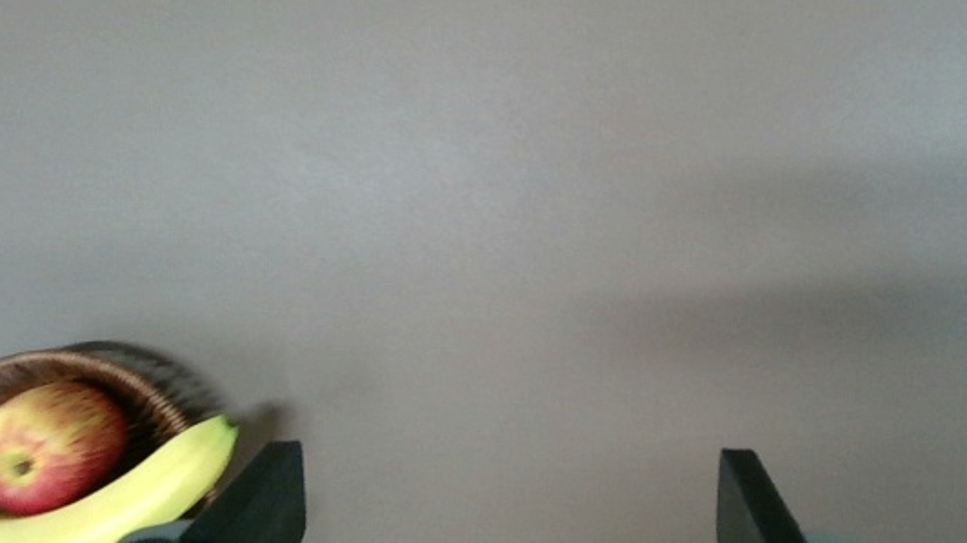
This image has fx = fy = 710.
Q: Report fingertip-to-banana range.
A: approx. 33.9 cm
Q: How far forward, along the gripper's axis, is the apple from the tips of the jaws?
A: approx. 22.8 cm
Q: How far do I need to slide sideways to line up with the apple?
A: left 28.5 cm
